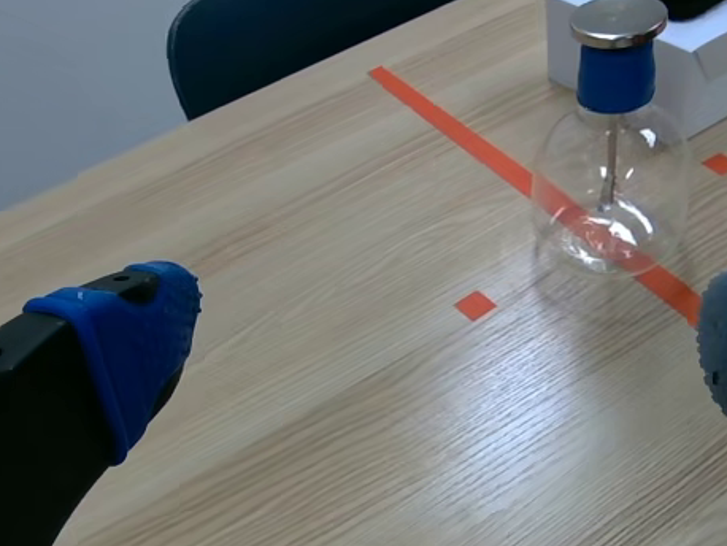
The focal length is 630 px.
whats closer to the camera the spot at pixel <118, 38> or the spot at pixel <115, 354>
The spot at pixel <115, 354>

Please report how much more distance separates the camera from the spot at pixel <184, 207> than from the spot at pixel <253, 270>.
74 mm

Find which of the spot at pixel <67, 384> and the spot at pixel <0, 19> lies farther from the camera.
The spot at pixel <0, 19>

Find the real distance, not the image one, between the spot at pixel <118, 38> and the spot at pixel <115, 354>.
1689 mm

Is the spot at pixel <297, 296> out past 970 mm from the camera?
Nope

